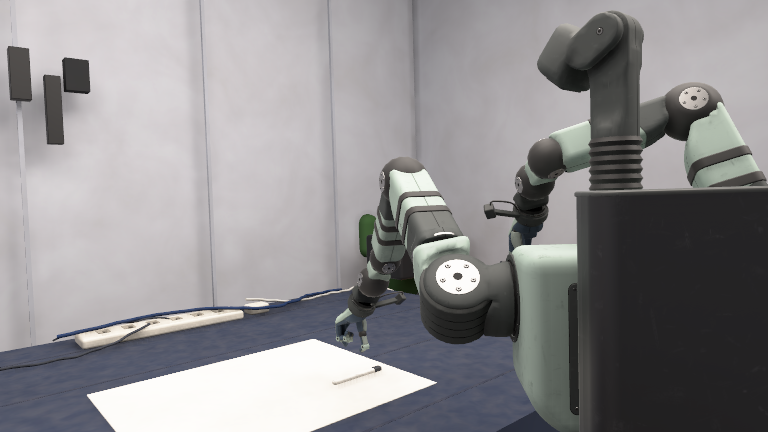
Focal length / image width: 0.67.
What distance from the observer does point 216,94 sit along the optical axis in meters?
2.451

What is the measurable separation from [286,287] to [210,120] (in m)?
0.924

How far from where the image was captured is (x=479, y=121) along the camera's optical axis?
2926mm

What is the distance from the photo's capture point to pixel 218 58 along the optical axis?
96.64 inches

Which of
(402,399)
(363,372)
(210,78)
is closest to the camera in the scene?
(402,399)

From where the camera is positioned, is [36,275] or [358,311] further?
[36,275]

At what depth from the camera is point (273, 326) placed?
1769 mm

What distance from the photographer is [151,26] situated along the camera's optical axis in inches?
88.77

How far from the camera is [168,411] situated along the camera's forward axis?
108.4cm

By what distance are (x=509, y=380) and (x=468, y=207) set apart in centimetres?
187.2

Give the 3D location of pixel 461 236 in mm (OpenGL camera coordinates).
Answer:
(113, -30, -756)

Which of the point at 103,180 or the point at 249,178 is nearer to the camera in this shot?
the point at 103,180

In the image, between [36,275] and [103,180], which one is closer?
[36,275]

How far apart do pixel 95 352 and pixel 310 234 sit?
4.568 ft

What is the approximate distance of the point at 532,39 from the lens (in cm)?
264.4

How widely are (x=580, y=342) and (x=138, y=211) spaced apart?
210.7 cm

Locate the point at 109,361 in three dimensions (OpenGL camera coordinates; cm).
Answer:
(-76.4, -40.5, -143.9)

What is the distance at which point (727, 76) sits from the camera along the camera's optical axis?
2009mm

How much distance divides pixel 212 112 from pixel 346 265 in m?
1.110

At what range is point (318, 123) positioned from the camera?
283.1 cm

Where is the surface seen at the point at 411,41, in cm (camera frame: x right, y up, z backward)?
(17.4, 110.7, -328.0)

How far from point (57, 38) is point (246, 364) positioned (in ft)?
5.140

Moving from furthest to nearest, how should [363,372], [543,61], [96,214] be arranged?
[96,214], [363,372], [543,61]
